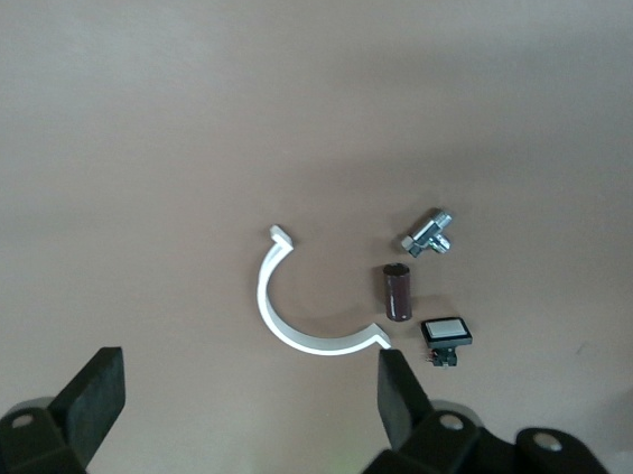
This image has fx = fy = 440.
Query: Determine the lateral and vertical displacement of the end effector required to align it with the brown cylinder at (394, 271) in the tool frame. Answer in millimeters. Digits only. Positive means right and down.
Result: +140, +34
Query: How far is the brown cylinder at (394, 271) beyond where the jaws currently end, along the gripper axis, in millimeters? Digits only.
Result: 316
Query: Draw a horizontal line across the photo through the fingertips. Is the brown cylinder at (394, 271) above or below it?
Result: above
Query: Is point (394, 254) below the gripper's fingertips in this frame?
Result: no
